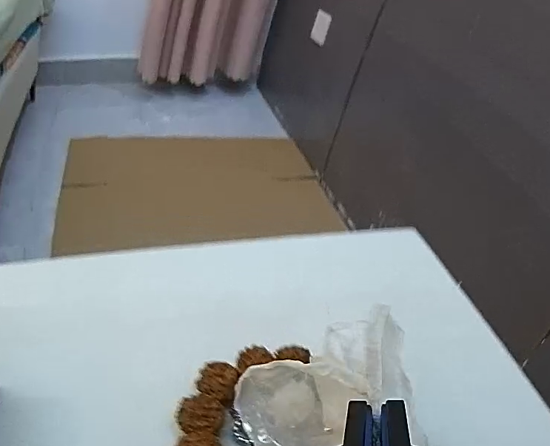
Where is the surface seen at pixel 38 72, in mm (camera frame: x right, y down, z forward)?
(-875, -565, 1434)

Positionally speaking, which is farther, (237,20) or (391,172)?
(237,20)

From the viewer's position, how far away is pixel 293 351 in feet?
0.629

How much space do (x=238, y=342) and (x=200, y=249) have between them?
0.070 metres

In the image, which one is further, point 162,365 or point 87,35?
point 87,35

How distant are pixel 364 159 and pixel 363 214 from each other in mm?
127

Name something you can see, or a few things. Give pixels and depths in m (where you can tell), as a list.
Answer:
- crumpled clear plastic bag [340, 381]
- white tabletop [88, 329]: 0.207 m

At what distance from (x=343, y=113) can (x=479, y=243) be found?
54.5cm

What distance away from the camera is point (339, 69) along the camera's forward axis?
1133 millimetres

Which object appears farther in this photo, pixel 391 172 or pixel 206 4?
pixel 206 4

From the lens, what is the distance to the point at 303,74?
132.7 centimetres

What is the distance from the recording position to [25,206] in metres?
0.947

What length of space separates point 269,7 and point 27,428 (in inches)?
61.08

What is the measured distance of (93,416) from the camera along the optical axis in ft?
0.562

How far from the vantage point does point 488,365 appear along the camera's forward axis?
22.7 centimetres

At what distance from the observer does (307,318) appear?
0.778 feet

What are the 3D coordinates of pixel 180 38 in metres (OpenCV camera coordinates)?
(-0.330, -0.609, 1.405)

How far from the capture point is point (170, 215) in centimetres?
101.0
